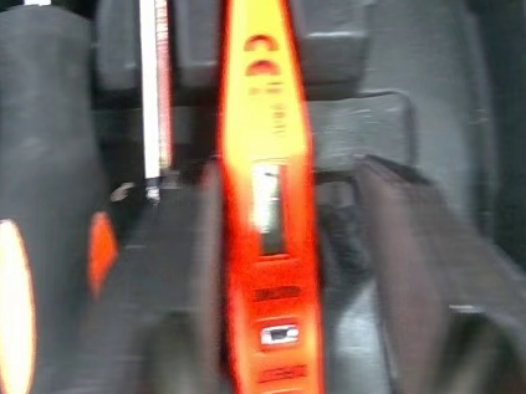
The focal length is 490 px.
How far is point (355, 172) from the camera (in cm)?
10.3
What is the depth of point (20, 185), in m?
0.088
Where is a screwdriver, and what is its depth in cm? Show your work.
Pixel: (265, 146)
Opposite edges: (219, 142), (309, 137)
Apparent size = √((309 − 219)² + (142 − 137)²) = 90 px
Real size ≈ 1.8 cm
Depth = focal length × real size / apparent size = 490 × 1.8 / 90 = 9.8 cm
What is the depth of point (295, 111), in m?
0.098
